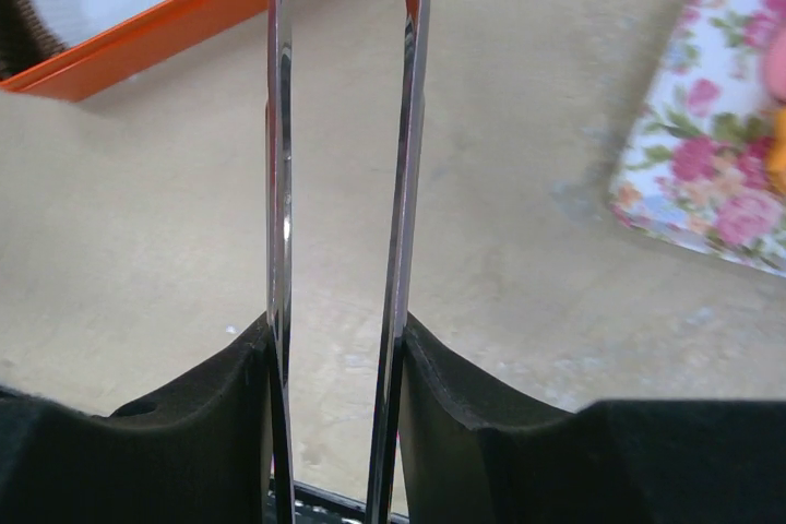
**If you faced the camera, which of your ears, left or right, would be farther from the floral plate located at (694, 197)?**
right

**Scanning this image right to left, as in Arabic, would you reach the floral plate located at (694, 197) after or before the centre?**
before

